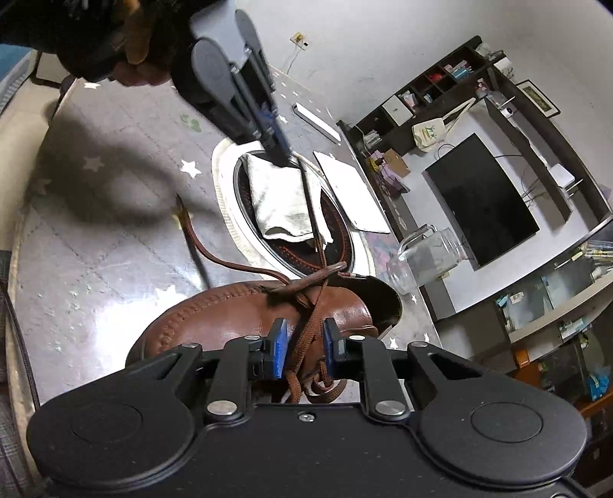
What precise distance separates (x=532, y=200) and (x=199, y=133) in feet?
7.92

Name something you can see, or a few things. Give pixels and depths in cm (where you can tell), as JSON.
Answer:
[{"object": "shoe", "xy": [238, 318], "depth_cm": 18.1}, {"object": "folded white cloth", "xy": [281, 199], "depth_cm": 37.3}, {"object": "tabletop", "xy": [95, 249], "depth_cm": 17.0}, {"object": "lace", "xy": [312, 214]}, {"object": "round dark plate", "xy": [337, 238], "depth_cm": 45.3}]

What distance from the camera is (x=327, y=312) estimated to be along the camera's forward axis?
19.6 centimetres

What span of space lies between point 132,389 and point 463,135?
9.087ft

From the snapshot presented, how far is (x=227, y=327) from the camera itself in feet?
0.56

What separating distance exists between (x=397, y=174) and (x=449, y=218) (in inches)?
24.83

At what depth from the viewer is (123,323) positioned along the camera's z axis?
16.4cm

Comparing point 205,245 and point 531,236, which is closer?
point 205,245

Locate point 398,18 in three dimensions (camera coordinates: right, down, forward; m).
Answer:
(0.708, -1.817, 1.545)

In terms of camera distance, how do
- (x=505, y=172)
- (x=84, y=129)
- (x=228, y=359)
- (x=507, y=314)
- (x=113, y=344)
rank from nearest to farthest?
1. (x=228, y=359)
2. (x=113, y=344)
3. (x=84, y=129)
4. (x=507, y=314)
5. (x=505, y=172)

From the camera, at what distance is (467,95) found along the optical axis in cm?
196.8

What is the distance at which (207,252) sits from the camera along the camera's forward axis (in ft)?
0.78

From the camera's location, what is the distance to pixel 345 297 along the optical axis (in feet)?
0.69

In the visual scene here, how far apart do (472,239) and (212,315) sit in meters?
2.37

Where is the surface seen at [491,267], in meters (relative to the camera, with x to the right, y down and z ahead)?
(1.473, 0.109, 1.934)

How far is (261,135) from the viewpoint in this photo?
7.58 inches

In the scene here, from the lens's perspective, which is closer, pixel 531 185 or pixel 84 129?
pixel 84 129

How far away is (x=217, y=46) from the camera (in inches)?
5.27
